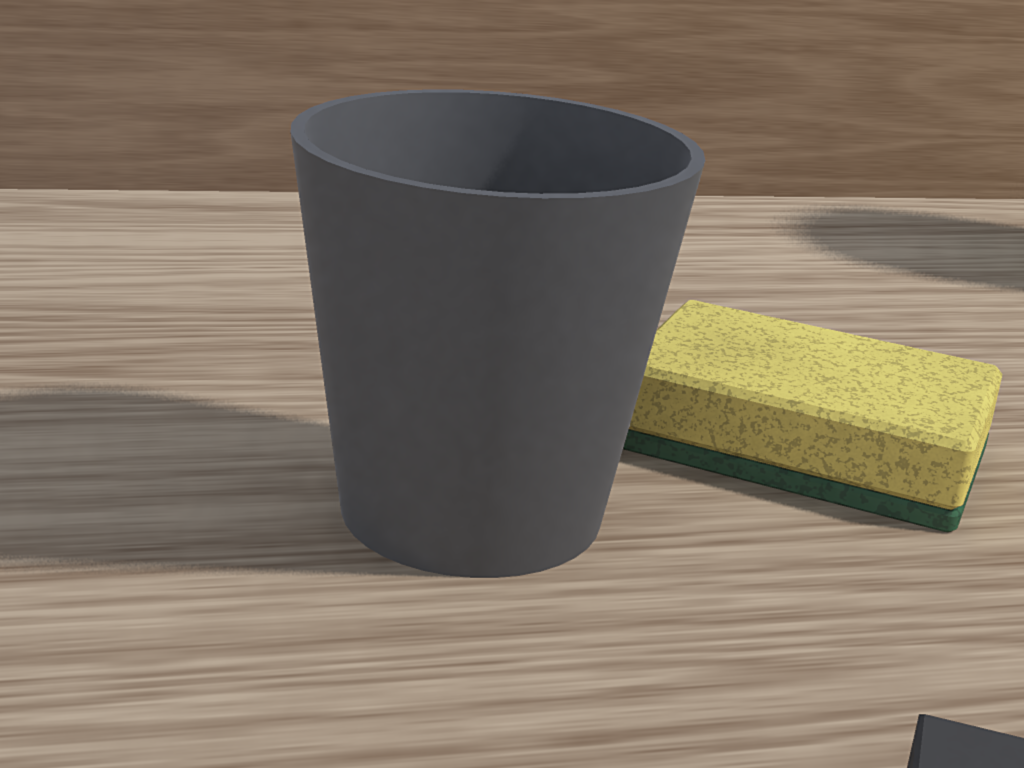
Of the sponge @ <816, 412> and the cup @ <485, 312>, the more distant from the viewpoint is the sponge.
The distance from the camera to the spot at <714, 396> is 39 cm.
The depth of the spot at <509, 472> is 32 cm.
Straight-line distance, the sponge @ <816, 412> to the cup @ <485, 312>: 11 cm.
